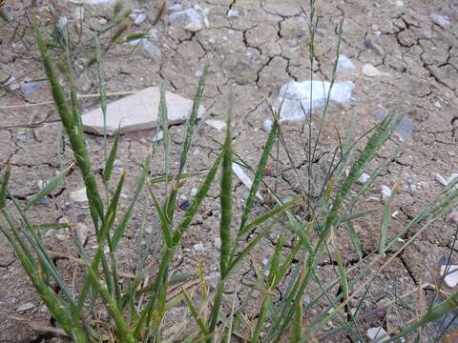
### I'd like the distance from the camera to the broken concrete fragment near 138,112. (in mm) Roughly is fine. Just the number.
622

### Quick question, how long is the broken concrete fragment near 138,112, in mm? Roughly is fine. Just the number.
97

